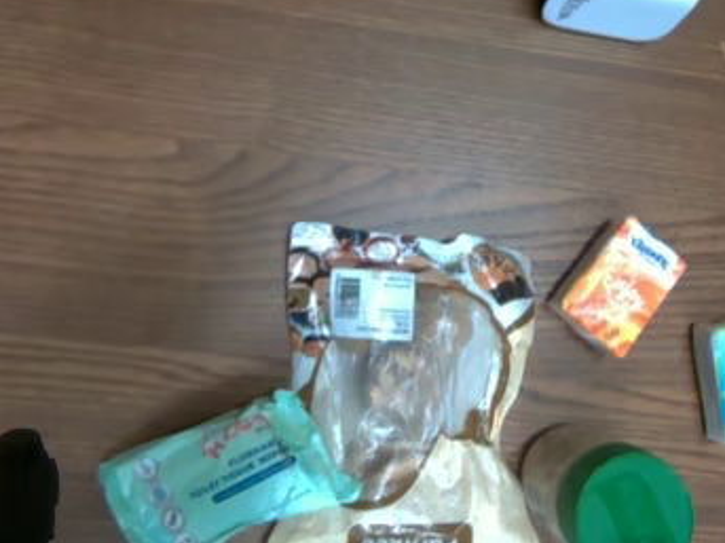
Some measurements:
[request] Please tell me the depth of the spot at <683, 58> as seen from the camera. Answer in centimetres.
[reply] 45.5 cm
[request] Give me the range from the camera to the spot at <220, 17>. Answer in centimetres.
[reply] 42.2 cm
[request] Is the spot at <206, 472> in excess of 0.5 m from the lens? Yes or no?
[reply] No
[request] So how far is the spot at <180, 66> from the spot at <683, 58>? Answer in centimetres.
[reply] 33.6 cm
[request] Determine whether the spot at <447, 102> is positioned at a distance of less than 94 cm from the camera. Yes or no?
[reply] Yes
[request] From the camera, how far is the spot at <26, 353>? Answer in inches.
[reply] 15.7 in
